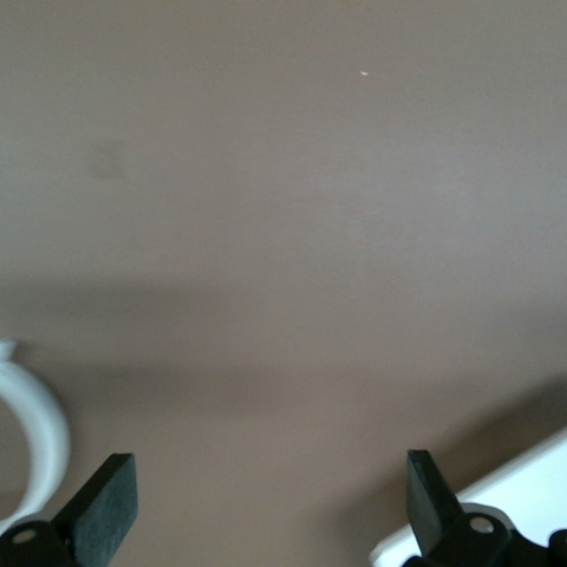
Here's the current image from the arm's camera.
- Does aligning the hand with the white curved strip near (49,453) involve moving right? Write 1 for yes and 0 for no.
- 0
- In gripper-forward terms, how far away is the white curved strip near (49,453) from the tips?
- Along where the gripper points, the separation between its tips and the white curved strip near (49,453) is 195 millimeters.
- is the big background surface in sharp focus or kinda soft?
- soft, a bit blurry
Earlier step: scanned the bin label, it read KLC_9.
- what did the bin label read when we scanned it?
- KLC_9
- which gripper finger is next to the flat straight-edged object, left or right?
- The right finger is next to it.
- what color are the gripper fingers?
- black / dark gray
